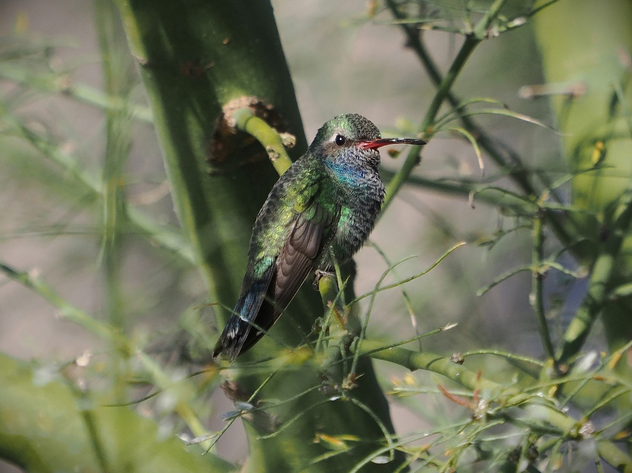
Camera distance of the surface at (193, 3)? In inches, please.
10.6 inches

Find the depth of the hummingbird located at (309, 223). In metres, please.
0.289 metres

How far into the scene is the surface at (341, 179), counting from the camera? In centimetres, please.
31.0 centimetres

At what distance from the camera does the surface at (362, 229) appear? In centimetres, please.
29.4 centimetres

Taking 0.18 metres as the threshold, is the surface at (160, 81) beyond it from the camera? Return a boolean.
True

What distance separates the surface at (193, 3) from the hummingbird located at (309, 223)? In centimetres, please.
7.1 centimetres

